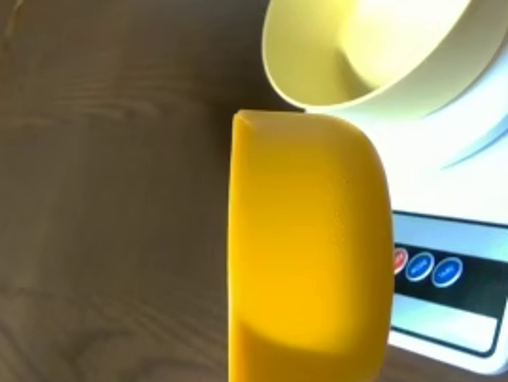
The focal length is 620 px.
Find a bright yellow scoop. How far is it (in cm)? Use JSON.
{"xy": [310, 208], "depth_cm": 10.3}
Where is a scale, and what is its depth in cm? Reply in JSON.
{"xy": [478, 161], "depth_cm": 26.8}
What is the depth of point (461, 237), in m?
0.267
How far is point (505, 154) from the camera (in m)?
0.260
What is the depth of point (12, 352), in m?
0.616
